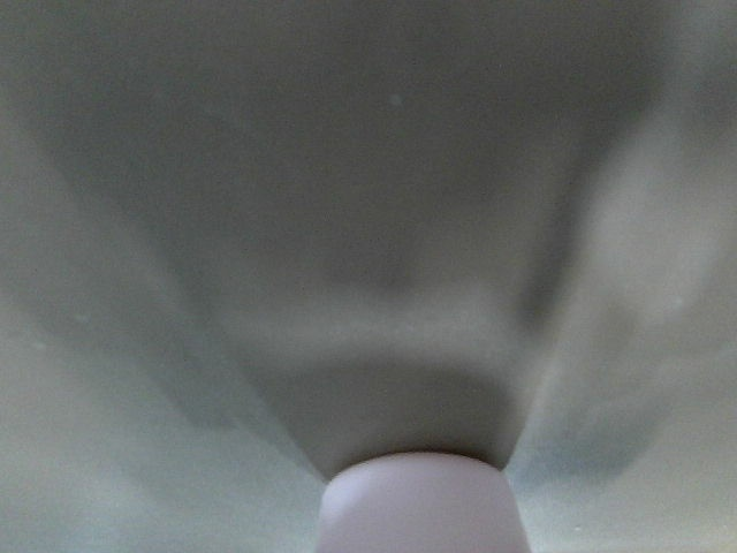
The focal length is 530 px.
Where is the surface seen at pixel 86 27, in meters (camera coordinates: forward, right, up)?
(0.061, -0.032, 0.028)

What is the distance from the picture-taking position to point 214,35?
61 mm

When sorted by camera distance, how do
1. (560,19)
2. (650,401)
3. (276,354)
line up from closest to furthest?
1. (560,19)
2. (276,354)
3. (650,401)

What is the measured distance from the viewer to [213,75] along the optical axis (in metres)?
0.065

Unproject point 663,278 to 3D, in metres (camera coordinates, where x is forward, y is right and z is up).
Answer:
(0.095, 0.052, -0.001)

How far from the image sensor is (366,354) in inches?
4.39

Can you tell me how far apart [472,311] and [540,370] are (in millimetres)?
29

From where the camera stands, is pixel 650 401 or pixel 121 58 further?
pixel 650 401

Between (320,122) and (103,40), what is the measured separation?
27 millimetres

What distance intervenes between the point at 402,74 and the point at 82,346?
84 mm

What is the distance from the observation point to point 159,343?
0.350 ft

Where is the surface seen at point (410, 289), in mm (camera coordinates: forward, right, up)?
(95, 7, -3)

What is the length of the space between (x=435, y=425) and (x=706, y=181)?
0.087 meters

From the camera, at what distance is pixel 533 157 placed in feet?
0.244

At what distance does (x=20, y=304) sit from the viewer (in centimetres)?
9.6

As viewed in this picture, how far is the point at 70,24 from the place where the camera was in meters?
0.061

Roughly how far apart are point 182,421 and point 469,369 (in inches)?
2.86

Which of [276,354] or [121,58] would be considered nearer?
[121,58]

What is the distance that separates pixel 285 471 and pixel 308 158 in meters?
0.118

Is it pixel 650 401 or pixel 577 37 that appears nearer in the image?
pixel 577 37

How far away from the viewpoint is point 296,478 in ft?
0.548

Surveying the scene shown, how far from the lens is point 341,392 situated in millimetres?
124

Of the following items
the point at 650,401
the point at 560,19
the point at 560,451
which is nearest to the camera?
the point at 560,19
